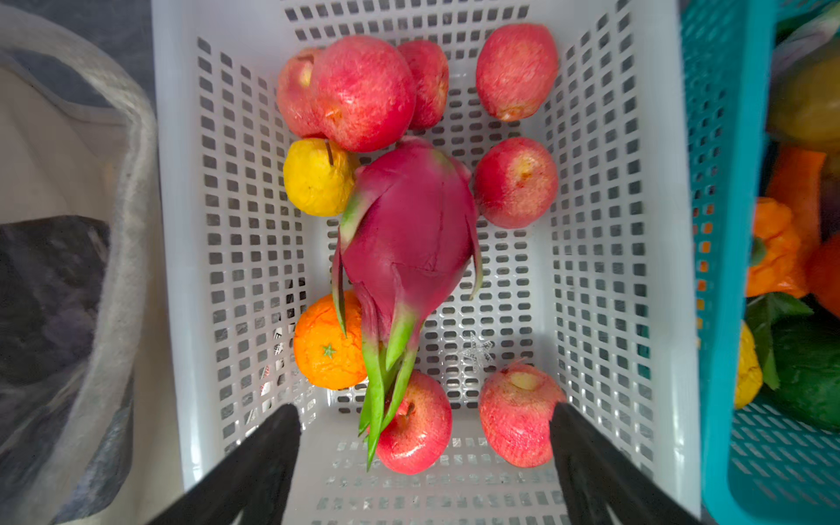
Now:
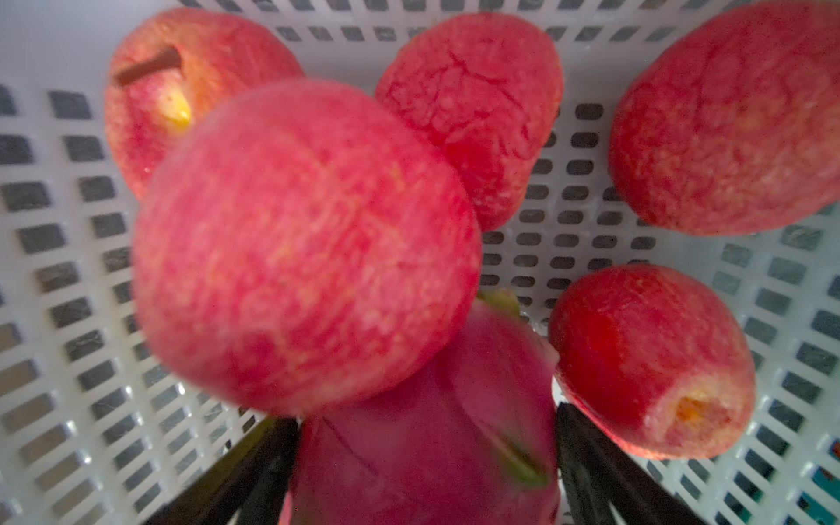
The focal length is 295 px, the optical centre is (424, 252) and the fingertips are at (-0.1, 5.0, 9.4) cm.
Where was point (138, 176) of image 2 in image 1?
[291, 100]
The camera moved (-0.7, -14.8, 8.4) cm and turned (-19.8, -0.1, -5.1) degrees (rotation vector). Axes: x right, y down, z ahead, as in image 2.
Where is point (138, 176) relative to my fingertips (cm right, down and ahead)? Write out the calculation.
In image 1: (291, 100)
Lens distortion: small, but non-square pixels can throw off triangulation
Depth ~ 7.9 cm
Right of the camera = (x - centre x) * depth / focal length = (138 - 424) * 7.9 / 295 = -7.7 cm
Down from the camera = (y - centre y) * depth / focal length = (176 - 252) * 7.9 / 295 = -2.0 cm
From the fingertips = (right, down, depth) - fingertips = (-7.7, -2.0, 7.9) - (-0.1, 5.0, 9.4) = (-7.6, -7.0, -1.5) cm
Between the fingers? no
